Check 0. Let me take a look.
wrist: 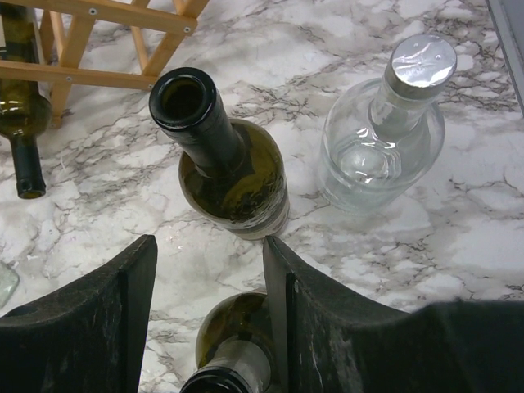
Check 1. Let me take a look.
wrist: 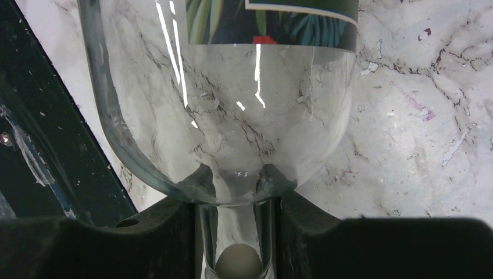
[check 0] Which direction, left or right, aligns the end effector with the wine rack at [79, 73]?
Left.
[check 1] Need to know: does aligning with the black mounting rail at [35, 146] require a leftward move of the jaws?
Yes.
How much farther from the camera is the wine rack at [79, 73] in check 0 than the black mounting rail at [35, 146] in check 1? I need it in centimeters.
21.6 cm.
